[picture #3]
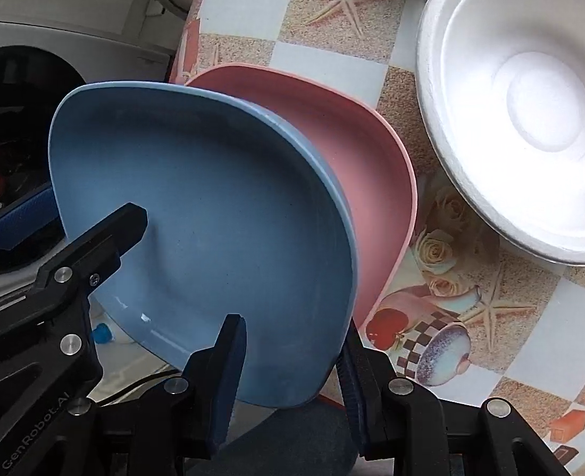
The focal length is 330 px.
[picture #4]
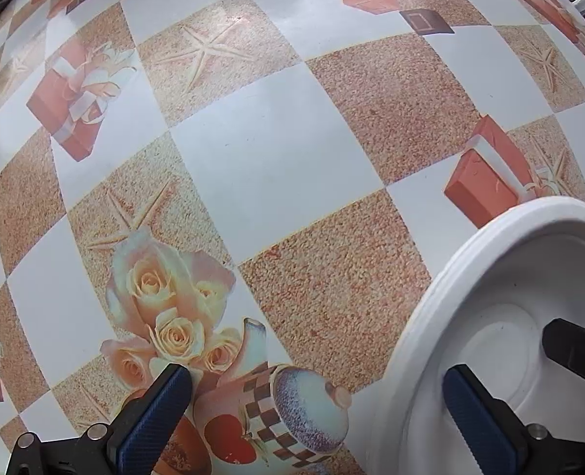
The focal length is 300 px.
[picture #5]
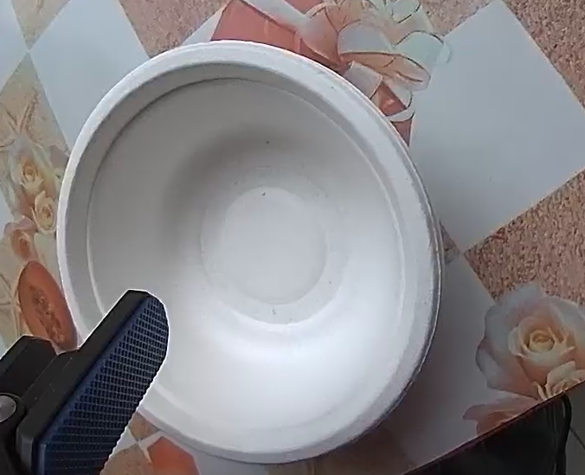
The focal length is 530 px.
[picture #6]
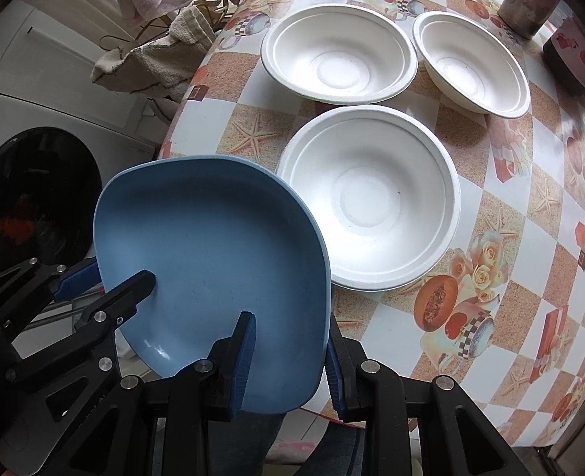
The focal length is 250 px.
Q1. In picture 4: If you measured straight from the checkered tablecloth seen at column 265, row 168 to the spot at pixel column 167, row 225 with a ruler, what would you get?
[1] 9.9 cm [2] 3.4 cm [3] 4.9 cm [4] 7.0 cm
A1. [3] 4.9 cm

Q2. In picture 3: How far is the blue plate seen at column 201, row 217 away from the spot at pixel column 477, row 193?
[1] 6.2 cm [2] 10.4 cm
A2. [2] 10.4 cm

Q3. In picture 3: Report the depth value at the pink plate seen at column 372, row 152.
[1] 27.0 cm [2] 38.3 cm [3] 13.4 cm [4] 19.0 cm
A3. [3] 13.4 cm

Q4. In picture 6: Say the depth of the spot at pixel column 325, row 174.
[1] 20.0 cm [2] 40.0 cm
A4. [1] 20.0 cm

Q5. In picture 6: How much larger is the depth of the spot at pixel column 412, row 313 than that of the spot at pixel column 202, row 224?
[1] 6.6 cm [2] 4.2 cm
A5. [1] 6.6 cm

